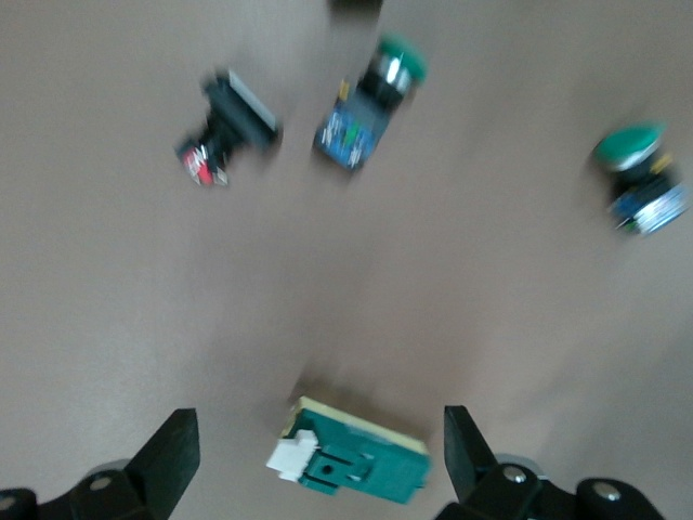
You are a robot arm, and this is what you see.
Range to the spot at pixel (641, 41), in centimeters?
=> 30.1 cm.
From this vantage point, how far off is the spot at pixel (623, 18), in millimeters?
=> 295 mm.
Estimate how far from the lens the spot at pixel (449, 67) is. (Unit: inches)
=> 11.2 in.
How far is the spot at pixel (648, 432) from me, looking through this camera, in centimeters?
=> 40.0 cm.
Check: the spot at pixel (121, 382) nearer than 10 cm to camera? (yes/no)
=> No.
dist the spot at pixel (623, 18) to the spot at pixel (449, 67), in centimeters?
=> 13.2 cm.
